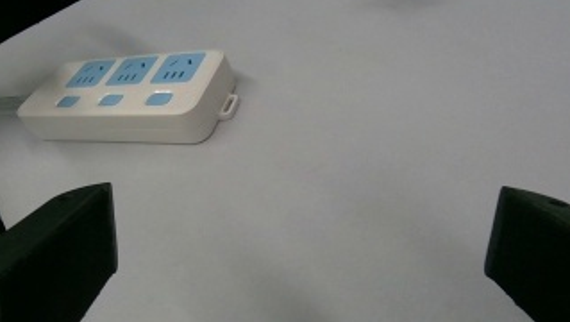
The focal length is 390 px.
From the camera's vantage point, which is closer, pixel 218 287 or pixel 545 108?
pixel 218 287

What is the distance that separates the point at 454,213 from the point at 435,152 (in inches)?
1.50

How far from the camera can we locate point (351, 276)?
0.176m

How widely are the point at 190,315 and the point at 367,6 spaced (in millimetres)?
266

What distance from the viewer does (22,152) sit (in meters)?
0.305

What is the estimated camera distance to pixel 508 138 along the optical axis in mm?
204

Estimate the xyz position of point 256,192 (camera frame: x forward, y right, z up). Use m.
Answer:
(0.220, -0.017, -0.018)

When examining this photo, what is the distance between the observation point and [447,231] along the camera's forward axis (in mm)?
179

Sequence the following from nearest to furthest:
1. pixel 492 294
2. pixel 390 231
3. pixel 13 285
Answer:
1. pixel 13 285
2. pixel 492 294
3. pixel 390 231

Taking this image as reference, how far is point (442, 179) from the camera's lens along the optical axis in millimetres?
197

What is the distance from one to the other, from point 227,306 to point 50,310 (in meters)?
0.121

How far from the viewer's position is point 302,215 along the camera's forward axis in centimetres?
20.3

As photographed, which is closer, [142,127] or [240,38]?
[142,127]

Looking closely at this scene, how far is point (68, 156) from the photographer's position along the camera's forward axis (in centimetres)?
28.5

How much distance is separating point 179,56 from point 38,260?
0.241 m

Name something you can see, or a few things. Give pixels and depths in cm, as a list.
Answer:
- strip (127,93): 26.8 cm

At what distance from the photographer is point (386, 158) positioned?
0.214 meters

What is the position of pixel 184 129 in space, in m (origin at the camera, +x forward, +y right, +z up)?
(0.249, -0.065, 0.020)
